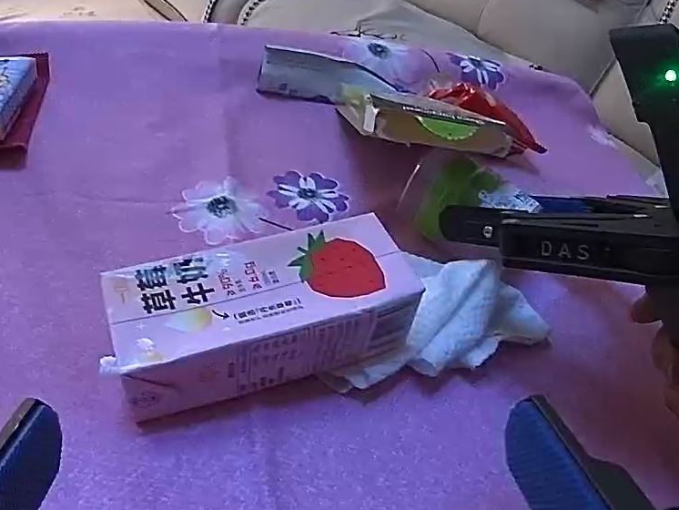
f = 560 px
### In the camera view, which way is the pink strawberry milk carton at [254, 310] from the crumpled white tissue: left or right?
left

### Does the pink strawberry milk carton at [254, 310] exceed the width that fits between gripper fingers opened to 2 centimetres?
Yes

